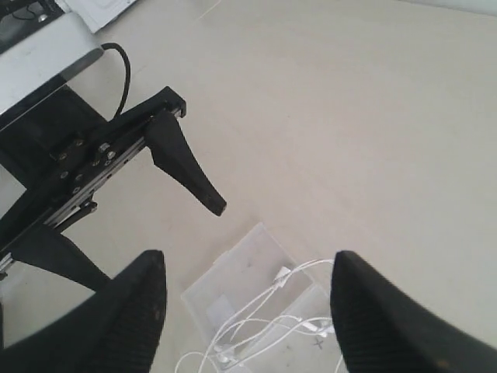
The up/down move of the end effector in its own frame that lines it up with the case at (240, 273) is 6 in down.
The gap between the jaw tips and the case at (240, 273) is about 11 in.
